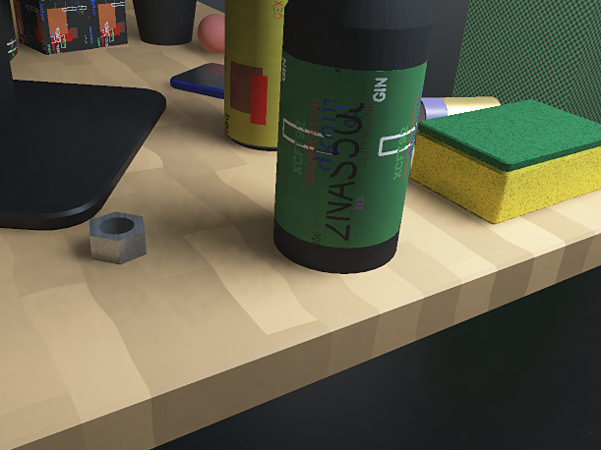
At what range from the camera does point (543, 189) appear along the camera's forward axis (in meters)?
0.37

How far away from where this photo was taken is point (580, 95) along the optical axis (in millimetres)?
1781

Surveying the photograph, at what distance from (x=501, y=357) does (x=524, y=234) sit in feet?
3.65

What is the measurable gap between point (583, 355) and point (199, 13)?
1.12 m

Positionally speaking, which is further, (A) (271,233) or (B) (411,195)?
(B) (411,195)

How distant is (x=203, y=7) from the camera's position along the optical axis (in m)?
0.87

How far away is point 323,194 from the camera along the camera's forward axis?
11.28 inches

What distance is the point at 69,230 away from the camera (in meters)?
0.33

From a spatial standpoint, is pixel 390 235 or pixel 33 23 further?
pixel 33 23

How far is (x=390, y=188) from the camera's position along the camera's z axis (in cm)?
29.1

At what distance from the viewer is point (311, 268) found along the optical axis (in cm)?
30.8

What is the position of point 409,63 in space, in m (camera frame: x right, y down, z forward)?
(0.046, -0.068, 0.263)

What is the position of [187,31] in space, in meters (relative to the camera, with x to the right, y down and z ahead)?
(-0.123, -0.209, 0.676)

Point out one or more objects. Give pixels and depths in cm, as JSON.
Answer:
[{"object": "ball", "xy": [211, 33], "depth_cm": 62.8}, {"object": "nut", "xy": [117, 244], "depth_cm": 29.5}, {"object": "sponge", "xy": [512, 158], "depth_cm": 34.5}]

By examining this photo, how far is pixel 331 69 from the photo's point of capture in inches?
10.18

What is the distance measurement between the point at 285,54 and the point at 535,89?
1.74 m

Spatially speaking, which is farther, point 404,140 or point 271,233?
point 271,233

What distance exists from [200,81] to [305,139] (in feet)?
0.95
